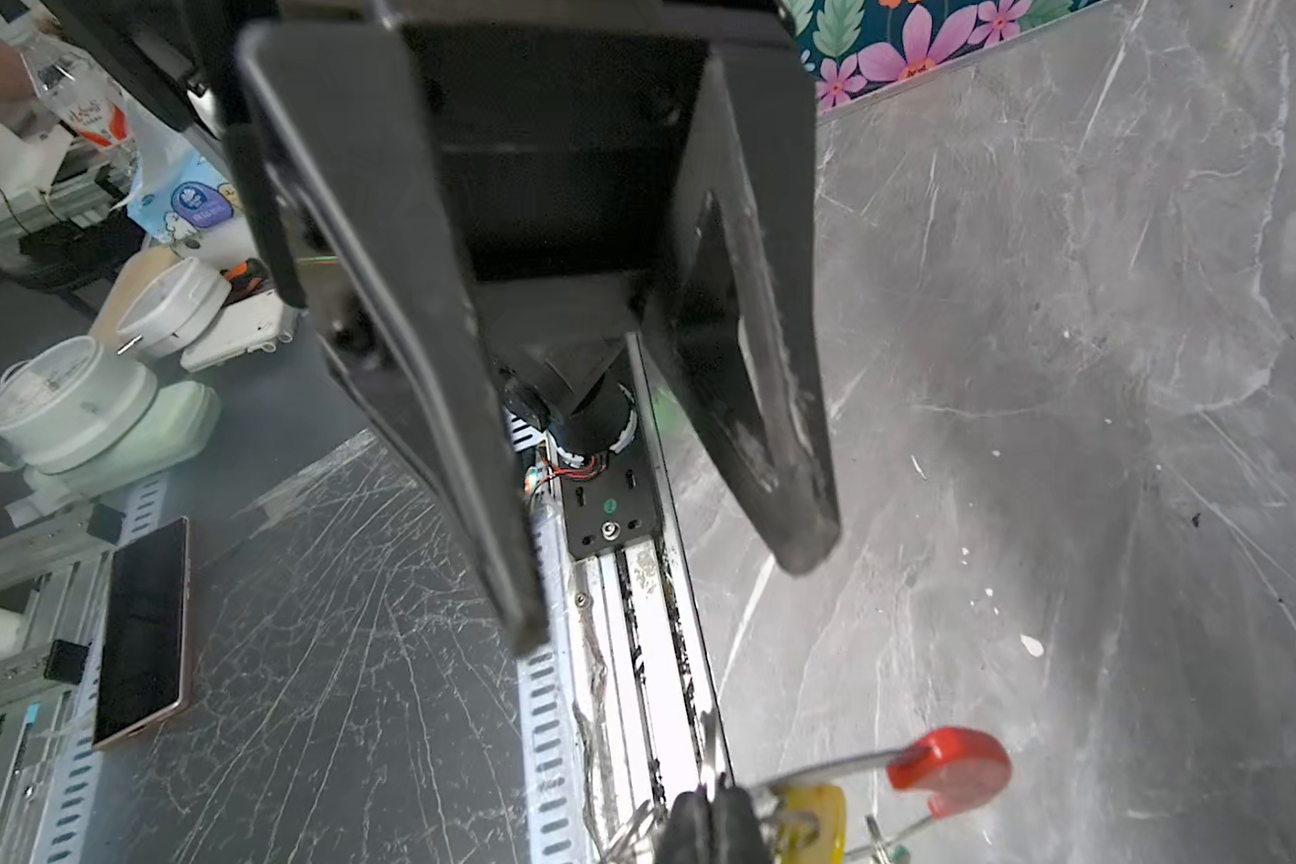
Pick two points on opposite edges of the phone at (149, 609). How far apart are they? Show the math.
True span ~ 16.2 cm
Edges: (139, 731), (156, 528)
Span in pixels = sqrt((156 - 139)**2 + (731 - 528)**2) = 204 px
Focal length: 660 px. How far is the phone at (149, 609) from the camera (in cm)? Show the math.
Depth = focal length * true span / span in pixels = 660 * 16.2 / 204 = 52.4 cm
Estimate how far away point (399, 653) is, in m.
0.48
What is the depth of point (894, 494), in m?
0.45
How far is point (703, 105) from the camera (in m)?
0.12
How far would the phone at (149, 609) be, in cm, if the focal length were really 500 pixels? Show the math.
Depth = focal length * true span / span in pixels = 500 * 16.2 / 204 = 39.7 cm
